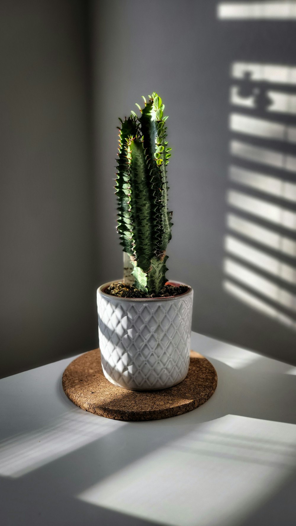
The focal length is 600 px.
Depth order question: does point (246, 240) come after the white ceramic pot going away from the camera?
Answer:
yes
From the camera, how far is the cork coaster in cm? A rough figure will do. Number only.
Answer:
71
What distance separates the potted cactus located at (145, 284) from the camera in cm? A rough figure will do. Number only.
Answer:
76
Measure the straight-line distance from the potted cactus located at (145, 284) to the cactus located at (144, 193). Report lengths in cm. A rough figure will do. Number only.
Answer:
12
How much distance separates the camera from the cactus located at (144, 193) in cm? A rough figure will do. Number only.
Answer:
72
For this image, determine the depth of point (178, 344). Report lengths in cm. A rough figure will do. Number only.
Answer:
75
Point (40, 424) — depth in cm? A rough figure will do. Number only.
Answer:
69
How far away does point (136, 168) sit from the point where this was shot in cm? A rough figure will do. Number only.
Answer:
71
